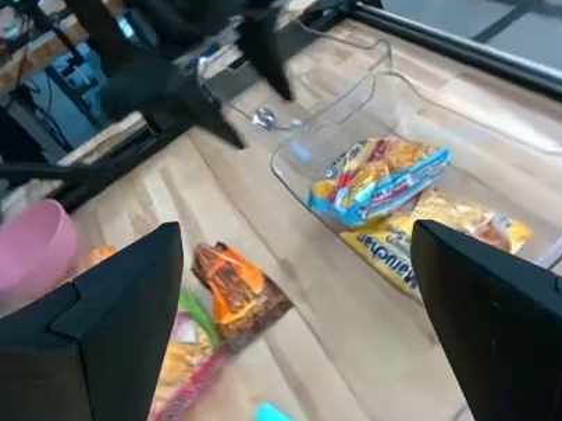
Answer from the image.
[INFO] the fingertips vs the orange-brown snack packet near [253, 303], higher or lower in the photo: higher
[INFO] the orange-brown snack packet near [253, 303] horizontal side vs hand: left
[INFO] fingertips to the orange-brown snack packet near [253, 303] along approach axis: 302 millimeters
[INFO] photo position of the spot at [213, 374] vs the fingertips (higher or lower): lower
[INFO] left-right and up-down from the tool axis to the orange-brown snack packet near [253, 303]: left by 23 millimeters, down by 244 millimeters
